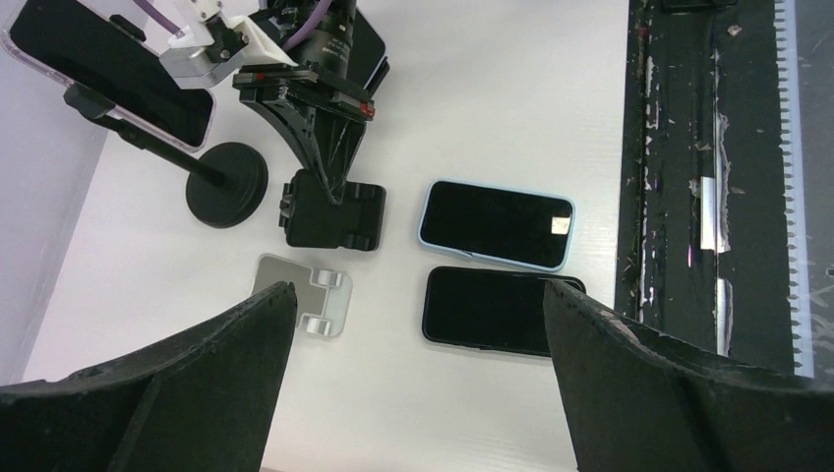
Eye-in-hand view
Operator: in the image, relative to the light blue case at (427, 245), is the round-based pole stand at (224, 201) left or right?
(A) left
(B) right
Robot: (A)
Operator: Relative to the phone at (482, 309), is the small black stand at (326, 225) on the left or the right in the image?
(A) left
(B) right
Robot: (A)
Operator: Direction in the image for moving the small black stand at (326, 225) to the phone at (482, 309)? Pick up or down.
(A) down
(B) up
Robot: (A)
